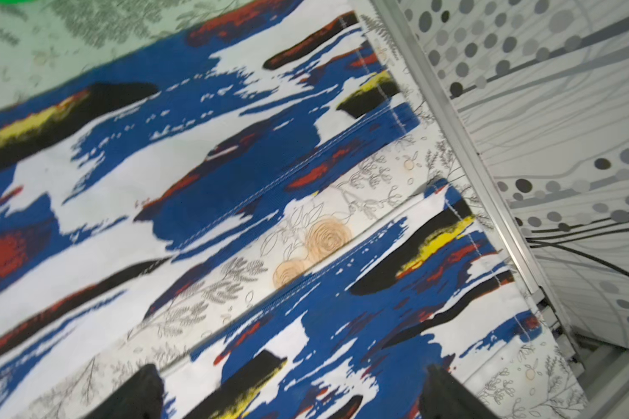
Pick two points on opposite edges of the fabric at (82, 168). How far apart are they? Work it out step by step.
Physical span ≈ 17.0 cm
Opposite edges: (34, 98), (172, 299)
Span in pixels = √((172 − 34)² + (299 − 98)²) = 244 px
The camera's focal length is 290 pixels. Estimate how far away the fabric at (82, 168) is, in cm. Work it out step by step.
Depth = focal length × physical span / span in pixels = 290 × 17.0 / 244 = 20.2 cm
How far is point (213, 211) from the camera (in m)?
0.219
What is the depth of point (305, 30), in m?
0.246
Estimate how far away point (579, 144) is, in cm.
23.6
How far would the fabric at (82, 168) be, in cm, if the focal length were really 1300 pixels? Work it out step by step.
Depth = focal length × physical span / span in pixels = 1300 × 17.0 / 244 = 90.6 cm
